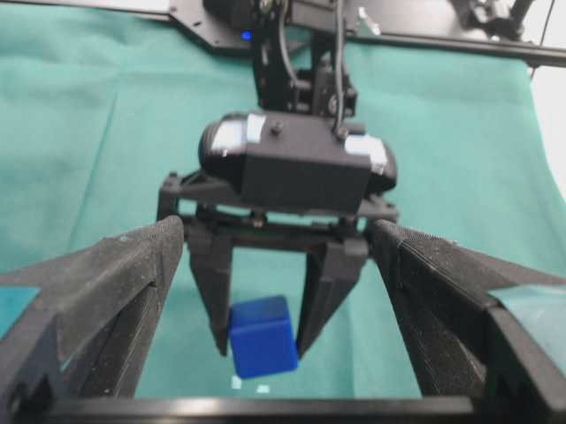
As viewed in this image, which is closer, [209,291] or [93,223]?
[209,291]

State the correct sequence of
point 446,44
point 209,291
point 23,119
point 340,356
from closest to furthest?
1. point 209,291
2. point 340,356
3. point 23,119
4. point 446,44

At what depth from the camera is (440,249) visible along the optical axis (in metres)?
0.130

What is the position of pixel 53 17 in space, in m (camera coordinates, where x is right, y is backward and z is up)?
(-0.251, -0.641, 0.220)

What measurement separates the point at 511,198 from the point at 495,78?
0.599ft

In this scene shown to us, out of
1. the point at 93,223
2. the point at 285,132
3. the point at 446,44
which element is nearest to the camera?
the point at 285,132

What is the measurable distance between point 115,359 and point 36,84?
1.740ft

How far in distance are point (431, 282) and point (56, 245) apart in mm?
411

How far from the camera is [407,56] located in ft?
2.195

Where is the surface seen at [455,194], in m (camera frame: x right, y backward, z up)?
(0.177, -0.548, 0.014)

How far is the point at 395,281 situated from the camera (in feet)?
0.484

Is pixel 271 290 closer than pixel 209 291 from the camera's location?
No

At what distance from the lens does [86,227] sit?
0.485 metres

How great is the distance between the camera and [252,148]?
0.758ft

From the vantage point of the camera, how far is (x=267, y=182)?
0.782ft

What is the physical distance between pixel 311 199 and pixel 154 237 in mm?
115

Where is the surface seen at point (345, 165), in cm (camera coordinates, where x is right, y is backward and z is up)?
(3.0, -23.3, 1.8)

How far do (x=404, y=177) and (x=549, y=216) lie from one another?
144mm

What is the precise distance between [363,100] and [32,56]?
36.3 cm

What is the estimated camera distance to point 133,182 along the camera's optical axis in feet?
1.703

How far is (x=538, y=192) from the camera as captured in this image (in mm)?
560

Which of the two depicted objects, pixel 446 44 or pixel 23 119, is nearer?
pixel 23 119

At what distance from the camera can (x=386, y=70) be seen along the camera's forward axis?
651mm
